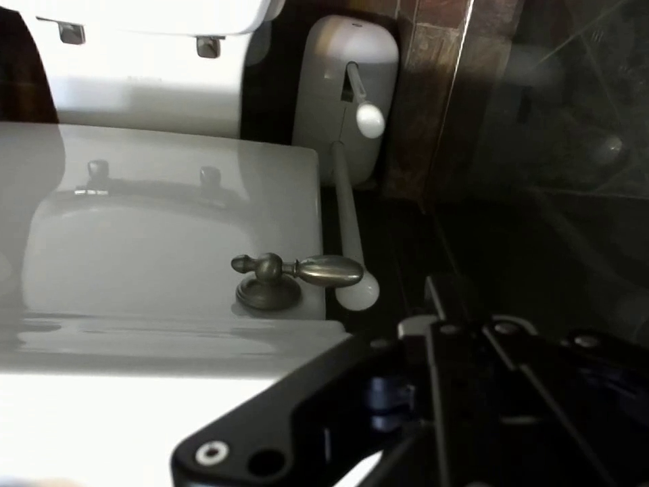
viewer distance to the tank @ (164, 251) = 38.2 cm
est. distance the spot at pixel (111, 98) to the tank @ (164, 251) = 30.4 cm
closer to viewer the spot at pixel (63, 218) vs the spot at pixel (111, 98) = the spot at pixel (63, 218)
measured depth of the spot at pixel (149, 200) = 44.6 cm
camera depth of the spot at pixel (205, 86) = 59.2 cm
